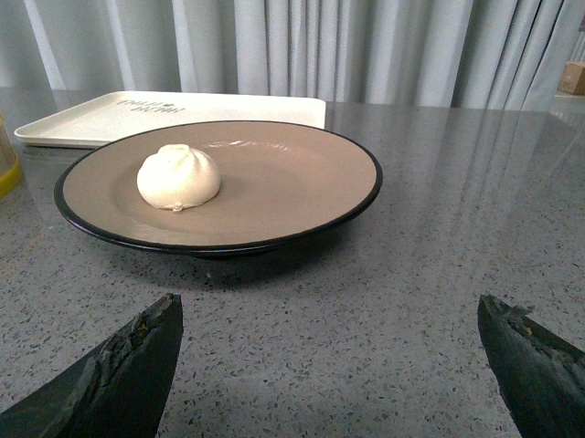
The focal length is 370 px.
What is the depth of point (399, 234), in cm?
27.9
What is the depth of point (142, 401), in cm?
7.9
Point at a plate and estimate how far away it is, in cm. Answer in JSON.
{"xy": [297, 180], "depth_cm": 30.4}
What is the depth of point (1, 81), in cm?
75.2
